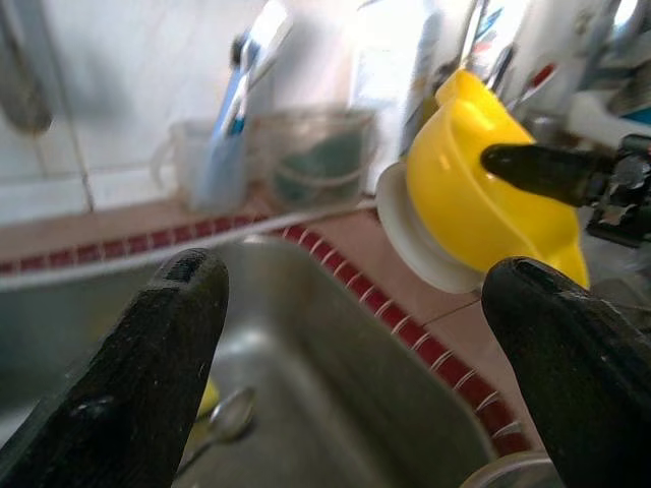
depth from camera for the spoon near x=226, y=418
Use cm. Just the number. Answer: 37.7
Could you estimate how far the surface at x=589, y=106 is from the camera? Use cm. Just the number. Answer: 60.1
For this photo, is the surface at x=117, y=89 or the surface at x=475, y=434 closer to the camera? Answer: surface at x=475, y=434
